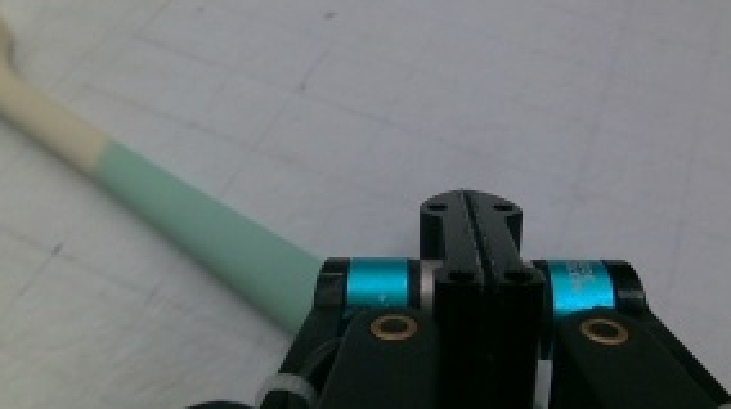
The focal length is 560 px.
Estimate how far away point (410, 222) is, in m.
0.12
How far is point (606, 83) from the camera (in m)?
0.14
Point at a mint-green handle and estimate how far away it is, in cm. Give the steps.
Pixel: (266, 268)
Endpoints: (190, 253), (225, 205)
Apparent size = sqrt((225 - 190)**2 + (253 - 205)**2) = 59 px
Physical size ~ 1.2 cm
Depth = focal length * physical size / apparent size = 560 * 1.2 / 59 = 11.4 cm
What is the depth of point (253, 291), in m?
0.11
